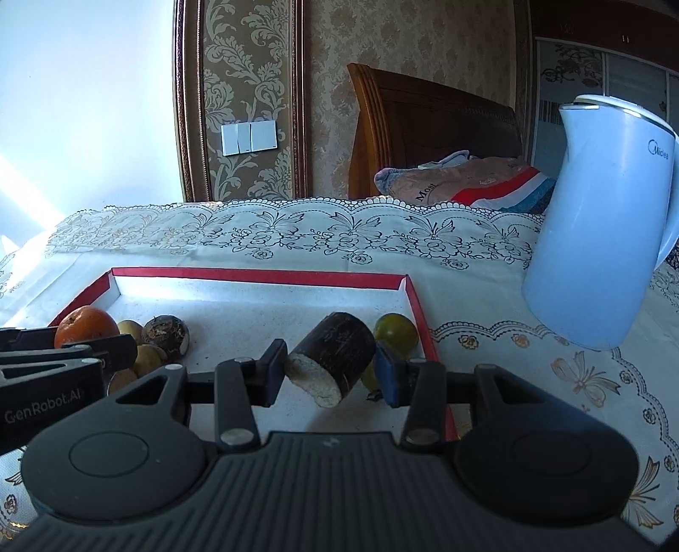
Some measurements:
Give the depth of the point at x=586, y=357 relative to the camera. -> 8 inches
I want to know how far the point at x=222, y=74 is from the camera. -> 28 inches
At what distance from the camera does the point at x=419, y=75 appear? -> 50 inches
Using depth, how far is the point at x=444, y=13 from the point at x=222, y=74? -> 53 inches
Say how far the point at x=255, y=145 is from the point at x=586, y=357. -> 36 inches
depth from camera for the point at x=93, y=354 -> 4 inches
For this image, determine the depth of the point at x=104, y=136. -> 25 inches
